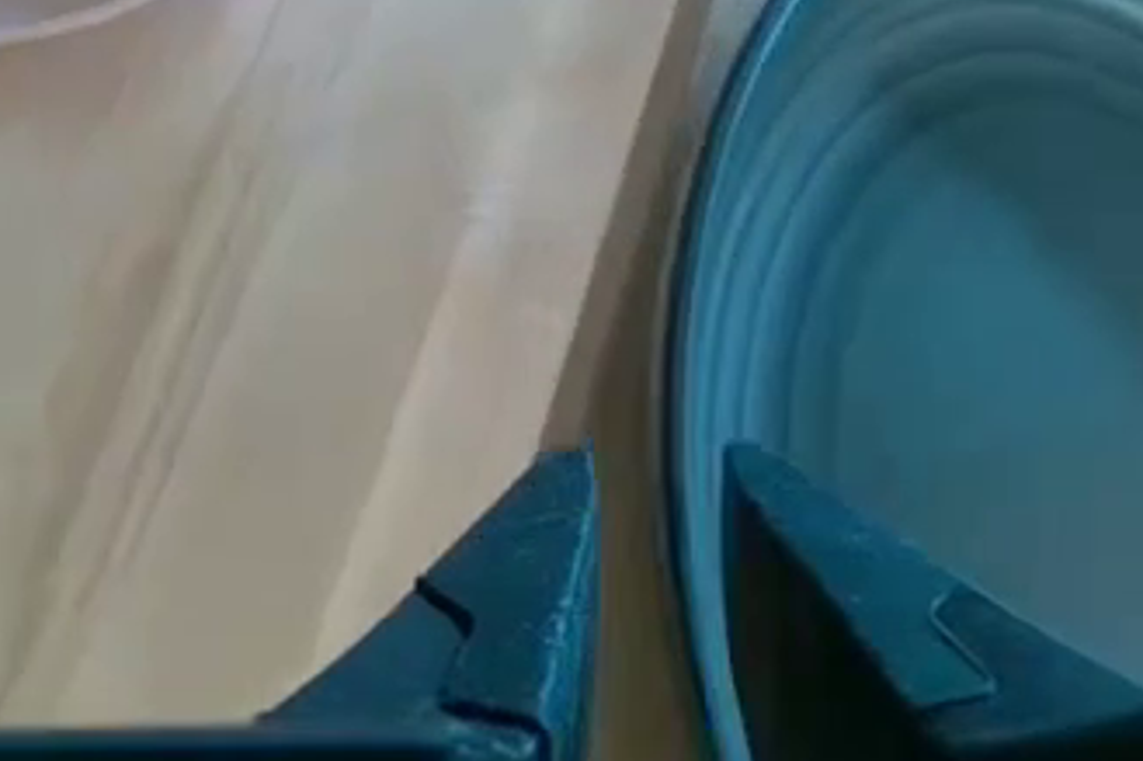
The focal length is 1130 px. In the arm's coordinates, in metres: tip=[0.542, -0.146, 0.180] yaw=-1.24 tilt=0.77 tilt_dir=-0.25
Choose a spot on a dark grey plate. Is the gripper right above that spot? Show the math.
Dark grey plate: pixel (1106, 300)
Where the gripper would land: (245, 557)
Gap right in the picture: about 0.110 m
Gap up in the picture: about 0.040 m
Picture right, in the arm's axes = (cos(yaw), sin(yaw)) = (cos(-1.24), sin(-1.24)) = (0.325, -0.946)
Picture up, in the arm's axes = (-sin(yaw), cos(yaw)) = (0.946, 0.325)
Move = gap right * picture right + gap up * picture up = 0.110 * (0.325, -0.946) + 0.040 * (0.946, 0.325) = (0.074, -0.091) m
Goal = tip + move = (0.542, -0.146) + (0.074, -0.091) = (0.616, -0.237) m
Distance to move = sqrt(0.074^2 + (-0.091)^2) = 0.117 m
Lined up (within 0.02 m)? 0.117 >= 0.02, so no
